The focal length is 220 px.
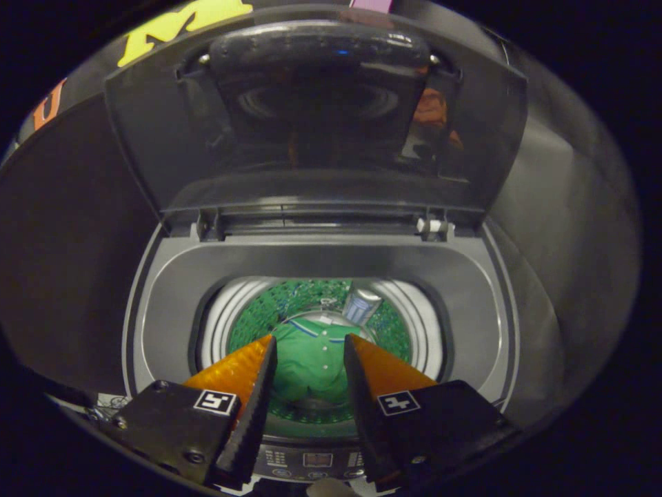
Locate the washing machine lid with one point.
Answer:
[158,138]

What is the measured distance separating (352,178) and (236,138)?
0.102 m

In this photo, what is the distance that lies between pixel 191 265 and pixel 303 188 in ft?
0.439

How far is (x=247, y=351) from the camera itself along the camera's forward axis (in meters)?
0.114

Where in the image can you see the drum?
(254, 310)

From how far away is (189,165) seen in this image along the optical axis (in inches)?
5.92

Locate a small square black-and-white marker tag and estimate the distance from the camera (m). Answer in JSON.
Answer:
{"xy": [215, 402], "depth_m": 0.054}

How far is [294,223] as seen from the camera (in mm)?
199

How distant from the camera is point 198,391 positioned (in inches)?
2.29

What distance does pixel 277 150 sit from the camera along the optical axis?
0.154 meters

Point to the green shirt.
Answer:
(309, 362)

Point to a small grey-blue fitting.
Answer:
[362, 306]

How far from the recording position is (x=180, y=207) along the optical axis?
0.182 m

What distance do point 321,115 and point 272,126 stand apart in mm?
37

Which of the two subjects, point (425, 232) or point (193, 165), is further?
point (425, 232)

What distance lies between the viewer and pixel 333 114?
5.24 inches

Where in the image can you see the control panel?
(316, 461)

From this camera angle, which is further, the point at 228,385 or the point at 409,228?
the point at 409,228

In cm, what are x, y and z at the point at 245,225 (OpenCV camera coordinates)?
(-7.9, -2.5, 19.6)

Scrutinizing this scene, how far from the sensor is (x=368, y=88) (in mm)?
115

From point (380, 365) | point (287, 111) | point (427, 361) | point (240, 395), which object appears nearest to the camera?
point (240, 395)

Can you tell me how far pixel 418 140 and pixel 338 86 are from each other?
79mm

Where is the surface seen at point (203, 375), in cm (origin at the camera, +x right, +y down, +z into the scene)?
(-6.1, 7.2, 7.7)
